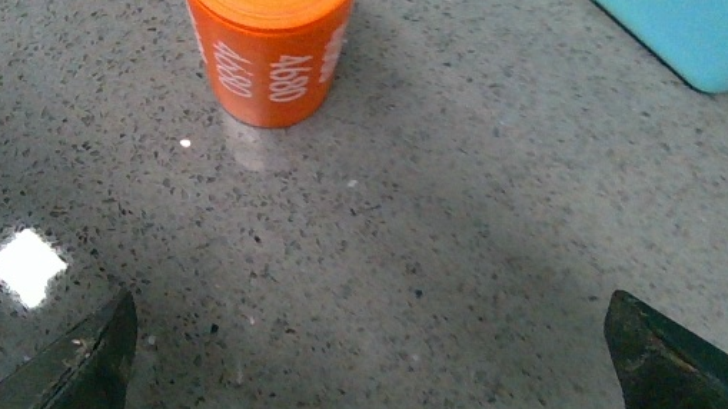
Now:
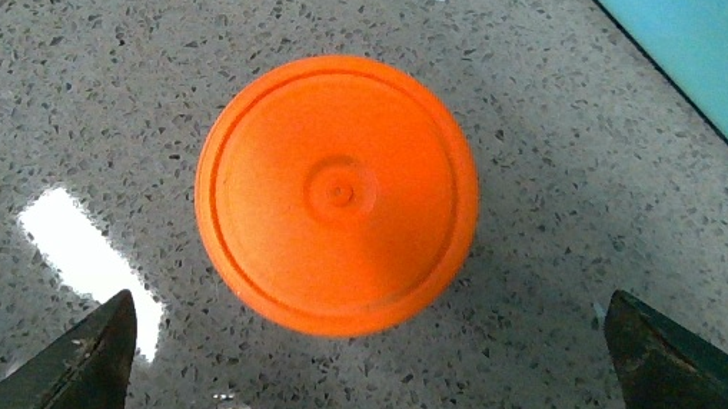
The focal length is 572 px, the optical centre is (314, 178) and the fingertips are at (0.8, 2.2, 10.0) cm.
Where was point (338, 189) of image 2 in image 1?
out of view
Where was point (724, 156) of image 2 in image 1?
[583, 3]
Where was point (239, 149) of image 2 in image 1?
out of view
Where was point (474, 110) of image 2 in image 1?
out of view
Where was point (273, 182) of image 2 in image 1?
out of view
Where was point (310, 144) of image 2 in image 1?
out of view
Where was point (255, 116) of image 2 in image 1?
out of view
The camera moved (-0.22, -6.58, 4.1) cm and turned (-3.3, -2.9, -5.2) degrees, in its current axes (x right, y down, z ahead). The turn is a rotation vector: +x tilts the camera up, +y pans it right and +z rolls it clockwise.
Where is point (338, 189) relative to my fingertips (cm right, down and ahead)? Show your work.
Match in image 1: out of view, so can't triangulate
Depth by eye ~ 9.0 cm
Right of the camera = (x - centre x) * depth / focal length = (338 - 314) * 9.0 / 572 = 0.4 cm
Down from the camera = (y - centre y) * depth / focal length = (189 - 178) * 9.0 / 572 = 0.2 cm
Offset = (right, down, depth) - fingertips = (0.4, 0.2, 9.0) - (0.8, 2.2, 10.0) = (-0.4, -2.0, -1.0) cm
Between the fingers? no
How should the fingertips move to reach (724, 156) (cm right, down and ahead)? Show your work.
Match in image 1: (583, 3)
Lens distortion: small
With the camera's turn undone = (583, 3) rotated by (3.3, 2.9, 5.2) degrees = (642, -11)
Shift in y = -11 - 156 = -167 px
Pixels from centre = -11 - 178 = -189 px
Depth = (focal length * move down - pixels from centre * move ahead) / shift = (572 * (-6.58) - (-189) * 4.1) / (-167) = (-3763.76 - (-774.9)) / (-167) = -2988.86 / (-167) = 17.9 cm
Right of the camera = (x - centre x) * depth / focal length = (724 - 314) * 17.9 / 572 = 12.8 cm
Down from the camera = (y - centre y) * depth / focal length = (156 - 178) * 17.9 / 572 = -0.7 cm
Offset = (right, down, depth) - fingertips = (12.8, -0.7, 17.9) - (0.8, 2.2, 10.0) = (12.0, -2.9, 7.9) cm
Between the fingers? no
